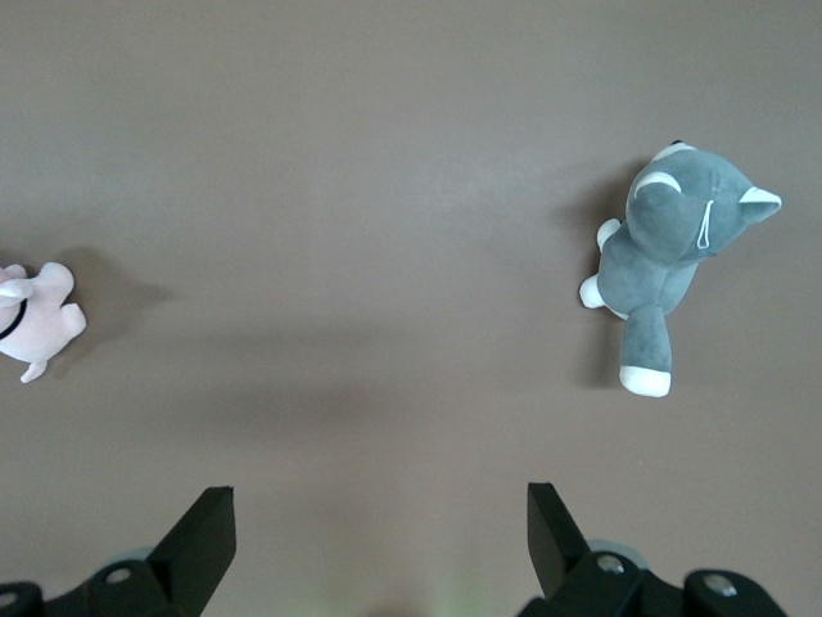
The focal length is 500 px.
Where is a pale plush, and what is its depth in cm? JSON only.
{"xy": [36, 320], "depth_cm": 56.8}
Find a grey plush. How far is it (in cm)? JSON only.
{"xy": [669, 243], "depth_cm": 49.3}
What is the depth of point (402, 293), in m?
0.63
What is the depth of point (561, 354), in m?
0.64
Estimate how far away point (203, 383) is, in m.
0.65
